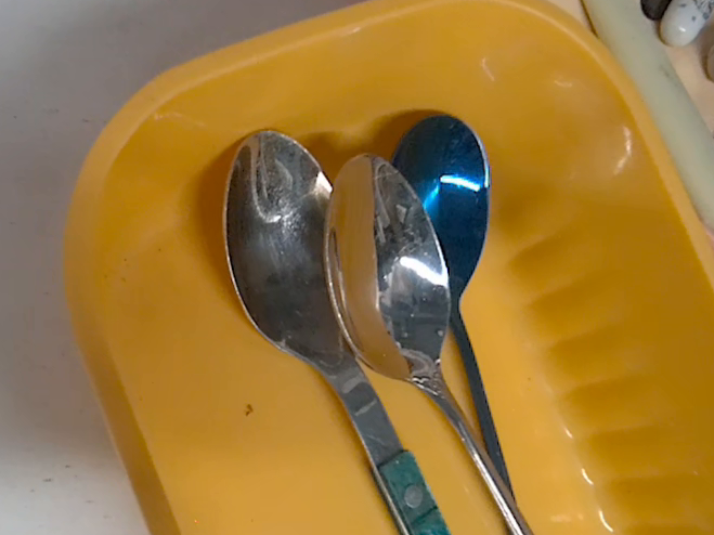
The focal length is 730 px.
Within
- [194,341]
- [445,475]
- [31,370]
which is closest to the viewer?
[31,370]

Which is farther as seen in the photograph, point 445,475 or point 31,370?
point 445,475

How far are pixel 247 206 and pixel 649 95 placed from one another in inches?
6.53

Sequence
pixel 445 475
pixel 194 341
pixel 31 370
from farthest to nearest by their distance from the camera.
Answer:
1. pixel 445 475
2. pixel 194 341
3. pixel 31 370

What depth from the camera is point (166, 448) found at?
0.203 m

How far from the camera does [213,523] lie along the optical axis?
204mm

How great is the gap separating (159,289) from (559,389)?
13.5 cm

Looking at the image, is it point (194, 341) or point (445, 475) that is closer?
point (194, 341)

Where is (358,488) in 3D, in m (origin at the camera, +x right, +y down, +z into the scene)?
(-0.001, 0.065, 0.226)

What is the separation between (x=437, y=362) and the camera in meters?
0.230

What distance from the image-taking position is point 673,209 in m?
0.225

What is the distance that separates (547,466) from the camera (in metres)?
0.253

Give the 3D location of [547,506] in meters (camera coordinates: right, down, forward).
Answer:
(0.059, 0.074, 0.250)

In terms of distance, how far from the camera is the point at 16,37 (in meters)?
0.217

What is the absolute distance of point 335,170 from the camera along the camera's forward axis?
0.777 feet

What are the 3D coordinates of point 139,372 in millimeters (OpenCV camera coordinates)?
(-65, 29, 205)

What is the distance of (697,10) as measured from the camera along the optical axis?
1.035 ft

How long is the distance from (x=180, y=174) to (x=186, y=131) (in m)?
0.021

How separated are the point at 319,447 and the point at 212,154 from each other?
8.9 centimetres

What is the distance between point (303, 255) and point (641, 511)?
13.6cm

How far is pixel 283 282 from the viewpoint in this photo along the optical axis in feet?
0.680

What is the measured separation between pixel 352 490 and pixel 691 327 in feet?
0.345
